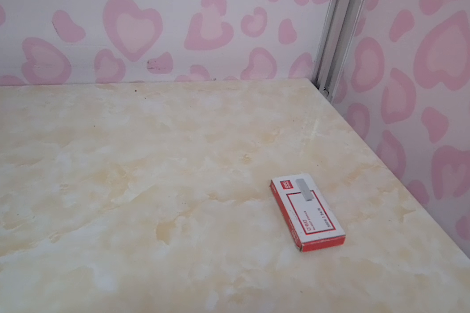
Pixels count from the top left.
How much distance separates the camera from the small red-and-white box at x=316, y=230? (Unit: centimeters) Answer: About 23.9 cm
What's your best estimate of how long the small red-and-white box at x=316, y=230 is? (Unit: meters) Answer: About 0.070 m
